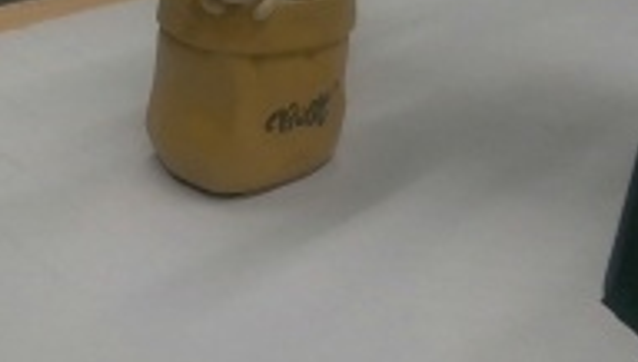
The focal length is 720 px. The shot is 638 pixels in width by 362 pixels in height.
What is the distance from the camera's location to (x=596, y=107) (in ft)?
1.877

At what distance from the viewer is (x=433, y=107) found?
542 mm

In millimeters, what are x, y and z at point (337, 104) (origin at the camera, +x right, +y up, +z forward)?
(9, 45, 439)

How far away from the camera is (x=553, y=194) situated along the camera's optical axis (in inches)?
17.99

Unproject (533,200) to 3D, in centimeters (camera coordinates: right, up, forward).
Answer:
(12.5, -1.2, 44.9)

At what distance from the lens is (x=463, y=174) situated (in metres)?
0.465

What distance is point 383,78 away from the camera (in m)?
0.574

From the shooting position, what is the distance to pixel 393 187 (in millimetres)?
444

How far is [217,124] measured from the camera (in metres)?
0.401

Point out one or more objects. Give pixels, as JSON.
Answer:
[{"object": "pot", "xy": [254, 107]}]

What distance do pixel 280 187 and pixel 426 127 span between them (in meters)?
0.133

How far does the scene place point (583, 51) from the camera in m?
0.665
